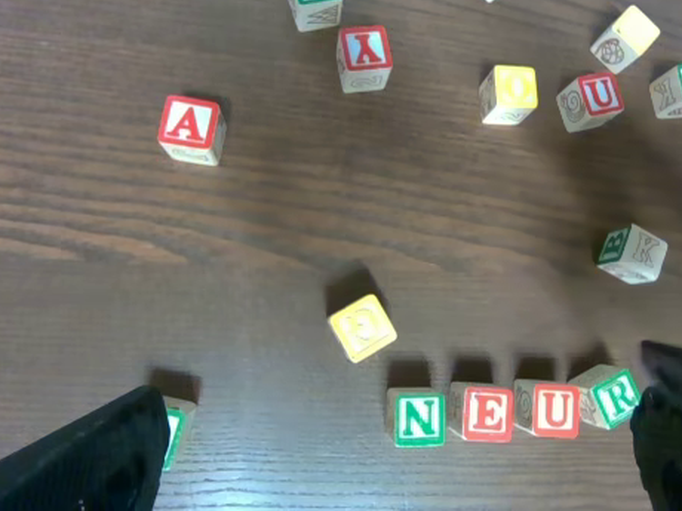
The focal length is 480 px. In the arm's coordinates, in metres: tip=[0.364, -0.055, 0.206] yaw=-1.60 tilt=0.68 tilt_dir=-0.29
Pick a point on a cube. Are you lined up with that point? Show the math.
Cube: at (190, 128)
Going straight down, the gripper lands at: (321, 363)
Gap right in the image ~ -0.084 m
Gap up in the image ~ 0.134 m
Image right, in the arm's axes = (cos(yaw), sin(yaw)) = (cos(-1.60), sin(-1.60)) = (-0.029, -1.000)
Image up, in the arm's axes = (-sin(yaw), cos(yaw)) = (1.000, -0.029)
Move = gap right * image right + gap up * image up = -0.084 * (-0.029, -1.000) + 0.134 * (1.000, -0.029) = (0.136, 0.080) m
Target = tip + move = (0.364, -0.055) + (0.136, 0.080) = (0.500, 0.025) m
Length of the move = sqrt(0.136**2 + 0.080**2) = 0.158 m
Lined up (within 0.02 m)? 0.158 >= 0.02, so no
